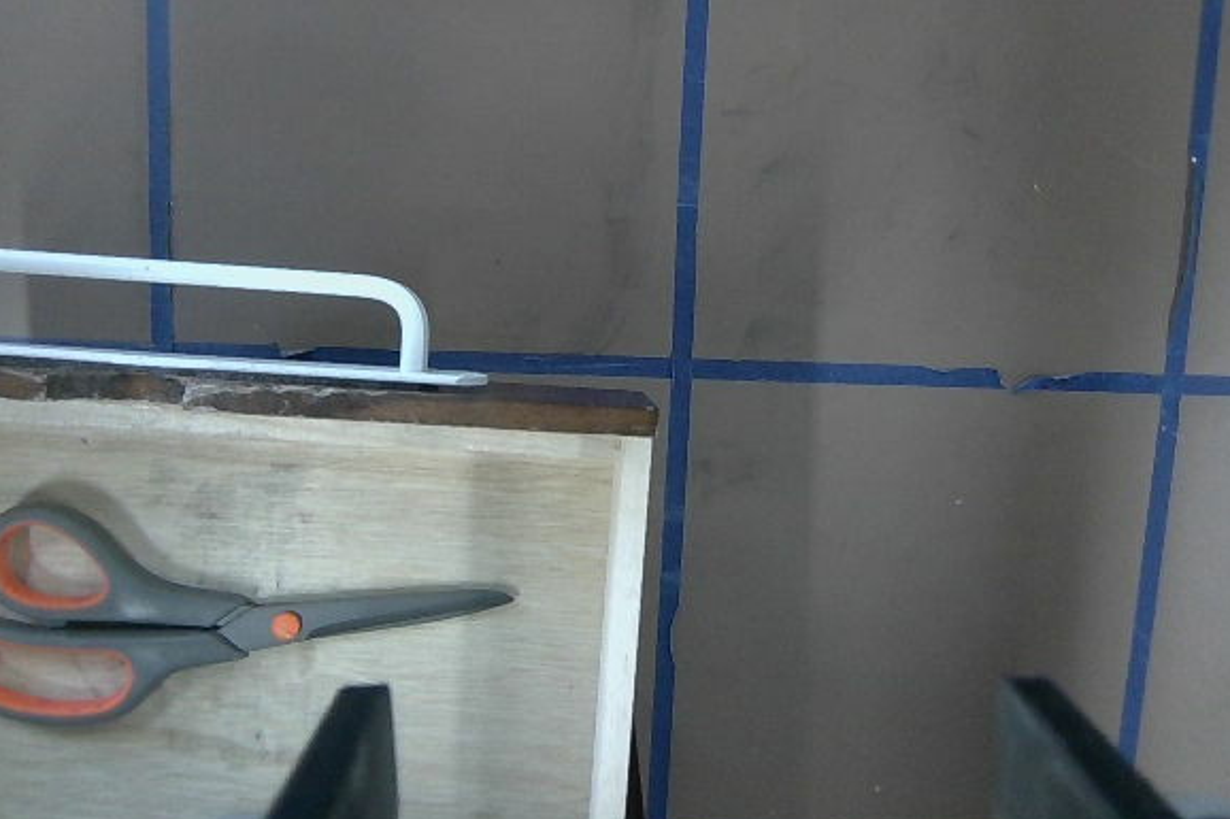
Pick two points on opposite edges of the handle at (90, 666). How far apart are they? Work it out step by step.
Actual span ≈ 3.3 cm
Opposite edges: (87, 722), (92, 630)
Span in the image = √((92 - 87)² + (722 - 630)²) = 92 px
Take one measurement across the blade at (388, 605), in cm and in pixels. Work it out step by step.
Actual span ≈ 9.8 cm
Opposite edges: (220, 632), (493, 589)
Span in the image = √((493 - 220)² + (632 - 589)²) = 276 px
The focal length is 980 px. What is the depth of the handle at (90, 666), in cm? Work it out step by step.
Distance from the camera = focal length × actual span / span in the image = 980 × 3.3 / 92 = 35.2 cm
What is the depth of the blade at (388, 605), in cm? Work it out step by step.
Distance from the camera = focal length × actual span / span in the image = 980 × 9.8 / 276 = 34.8 cm
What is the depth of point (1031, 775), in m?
0.132
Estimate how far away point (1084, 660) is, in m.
0.496
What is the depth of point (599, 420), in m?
0.293
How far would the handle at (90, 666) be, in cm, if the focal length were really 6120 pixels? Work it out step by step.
Distance from the camera = focal length × actual span / span in the image = 6120 × 3.3 / 92 = 219.5 cm
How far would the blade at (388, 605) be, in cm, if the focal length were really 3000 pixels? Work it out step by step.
Distance from the camera = focal length × actual span / span in the image = 3000 × 9.8 / 276 = 106.5 cm
